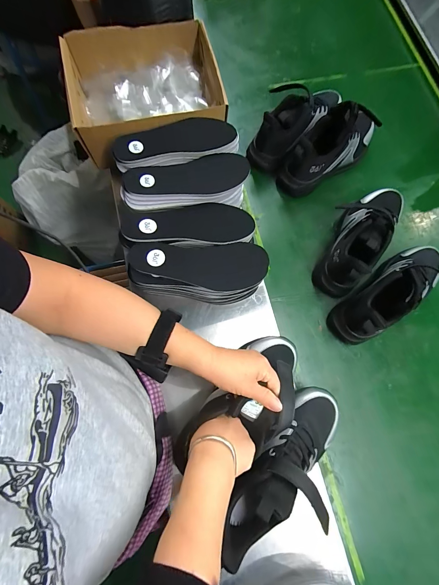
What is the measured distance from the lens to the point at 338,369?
48.0 centimetres

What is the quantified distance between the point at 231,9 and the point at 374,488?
3.507 feet

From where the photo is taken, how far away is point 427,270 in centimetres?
47.2

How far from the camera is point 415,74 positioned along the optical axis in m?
0.68

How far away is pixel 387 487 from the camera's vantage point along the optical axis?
431mm

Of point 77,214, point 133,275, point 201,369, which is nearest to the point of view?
point 201,369

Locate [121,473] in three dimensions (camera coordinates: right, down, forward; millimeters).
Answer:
(-89, 164, 244)

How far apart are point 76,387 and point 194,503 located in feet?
0.53

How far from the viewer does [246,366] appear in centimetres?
32.3

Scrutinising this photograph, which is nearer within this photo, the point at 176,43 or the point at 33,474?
the point at 33,474

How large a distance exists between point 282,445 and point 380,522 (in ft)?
0.78

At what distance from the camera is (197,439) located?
30.8 centimetres

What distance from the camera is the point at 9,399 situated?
6.49 inches

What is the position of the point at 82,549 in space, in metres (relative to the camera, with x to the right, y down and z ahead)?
(-0.107, 0.200, 0.209)

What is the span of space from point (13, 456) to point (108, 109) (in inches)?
23.80

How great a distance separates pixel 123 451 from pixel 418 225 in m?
0.66

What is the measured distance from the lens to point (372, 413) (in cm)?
46.0

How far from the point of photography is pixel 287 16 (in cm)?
72.5

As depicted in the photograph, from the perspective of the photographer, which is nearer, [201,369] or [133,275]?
[201,369]

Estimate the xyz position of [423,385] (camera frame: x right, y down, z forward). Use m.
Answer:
(0.362, 0.165, 0.478)

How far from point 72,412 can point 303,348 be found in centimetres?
39.2

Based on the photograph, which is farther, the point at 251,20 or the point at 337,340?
the point at 251,20

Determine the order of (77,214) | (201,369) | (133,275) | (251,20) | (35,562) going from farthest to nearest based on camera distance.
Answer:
(77,214) → (251,20) → (133,275) → (201,369) → (35,562)
